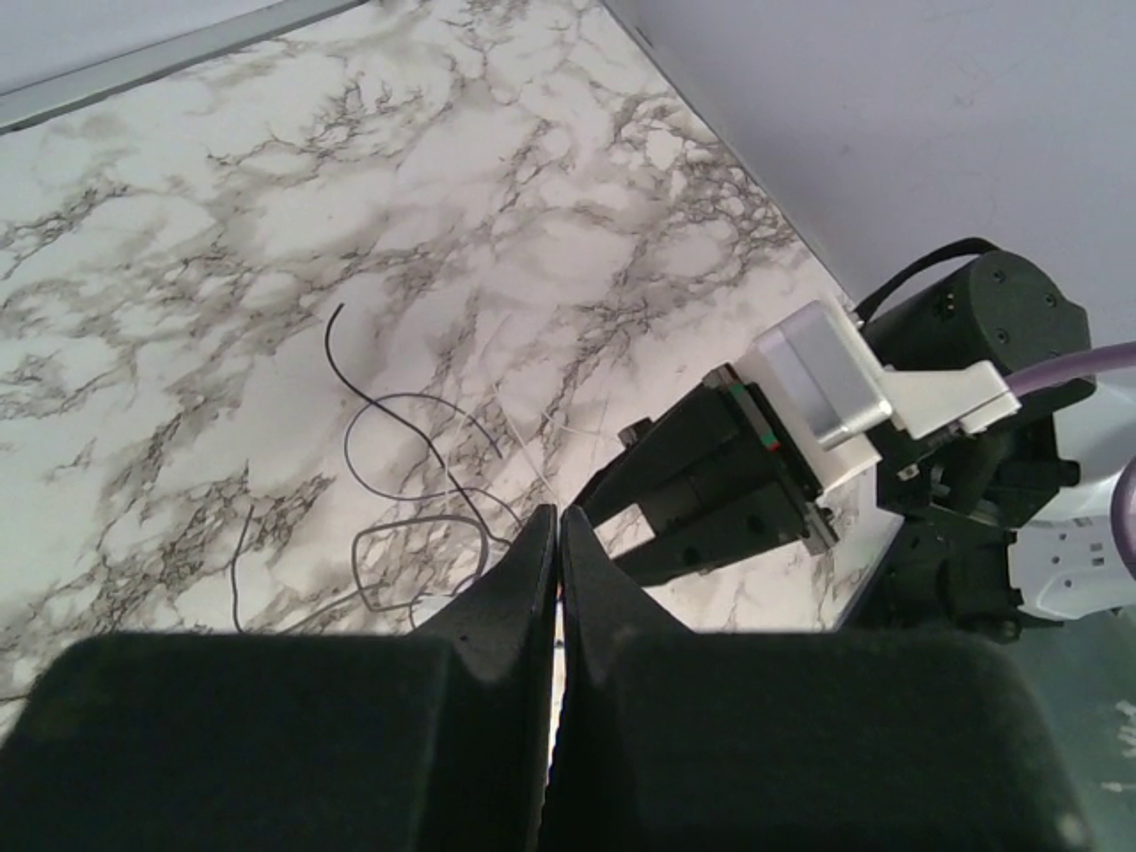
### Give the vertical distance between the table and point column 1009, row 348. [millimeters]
358 millimetres

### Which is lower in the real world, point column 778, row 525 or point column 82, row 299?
Point column 82, row 299

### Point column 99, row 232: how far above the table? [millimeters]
0 millimetres

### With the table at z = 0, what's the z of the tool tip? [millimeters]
363 millimetres

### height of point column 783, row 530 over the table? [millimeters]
306 millimetres

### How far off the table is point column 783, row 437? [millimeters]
313 millimetres

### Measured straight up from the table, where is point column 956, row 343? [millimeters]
347 millimetres

